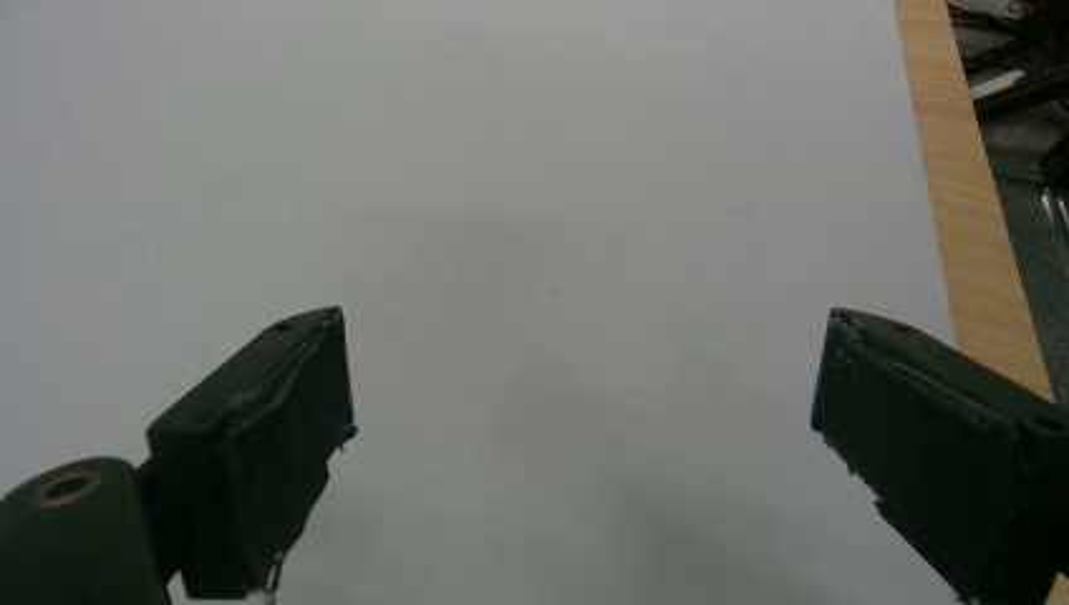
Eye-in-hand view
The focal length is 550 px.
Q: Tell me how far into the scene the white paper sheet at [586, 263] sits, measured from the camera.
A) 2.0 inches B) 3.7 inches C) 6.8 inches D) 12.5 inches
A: C
